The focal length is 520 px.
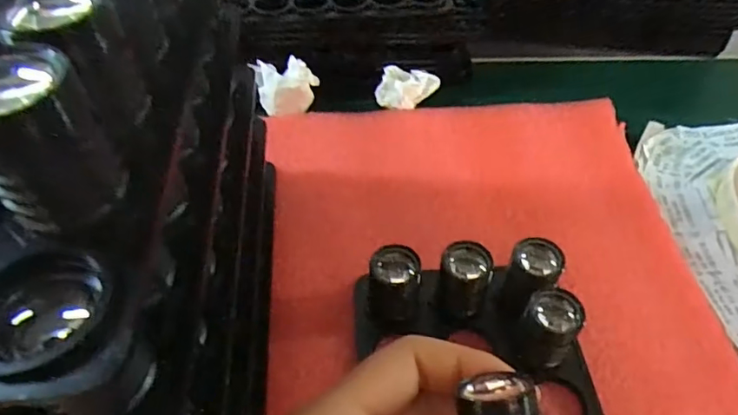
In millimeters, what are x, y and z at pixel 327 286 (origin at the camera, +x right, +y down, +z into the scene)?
(-21, 39, 258)

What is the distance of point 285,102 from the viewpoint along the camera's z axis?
1.124 ft

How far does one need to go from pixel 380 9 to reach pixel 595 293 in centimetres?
23.2

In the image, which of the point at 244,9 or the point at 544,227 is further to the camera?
the point at 244,9

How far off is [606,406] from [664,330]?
0.052m

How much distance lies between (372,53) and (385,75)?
1.9 centimetres

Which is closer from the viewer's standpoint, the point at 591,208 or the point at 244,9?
the point at 591,208

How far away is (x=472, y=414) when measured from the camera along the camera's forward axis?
148mm

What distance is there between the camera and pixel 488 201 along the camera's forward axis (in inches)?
11.68

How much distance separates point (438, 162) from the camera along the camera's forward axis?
313 mm

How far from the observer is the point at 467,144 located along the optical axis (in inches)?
12.67

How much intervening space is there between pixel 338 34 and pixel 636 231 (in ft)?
0.742

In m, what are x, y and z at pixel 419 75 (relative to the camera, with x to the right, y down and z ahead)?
(0.035, -0.090, 0.356)

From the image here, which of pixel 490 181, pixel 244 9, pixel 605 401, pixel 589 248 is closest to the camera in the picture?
pixel 605 401

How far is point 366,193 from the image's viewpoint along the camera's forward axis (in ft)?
0.976

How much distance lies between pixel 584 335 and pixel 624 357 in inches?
0.73

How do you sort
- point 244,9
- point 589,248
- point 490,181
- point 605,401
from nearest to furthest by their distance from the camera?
point 605,401 < point 589,248 < point 490,181 < point 244,9

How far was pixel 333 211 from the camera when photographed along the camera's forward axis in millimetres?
289

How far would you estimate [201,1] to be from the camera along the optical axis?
334 mm

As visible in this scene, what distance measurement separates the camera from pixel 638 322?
0.247 metres

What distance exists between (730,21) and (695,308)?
0.836 feet

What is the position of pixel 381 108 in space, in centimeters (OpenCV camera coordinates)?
(0.9, -6.9, 35.9)

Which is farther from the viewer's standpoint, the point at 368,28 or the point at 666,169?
the point at 368,28
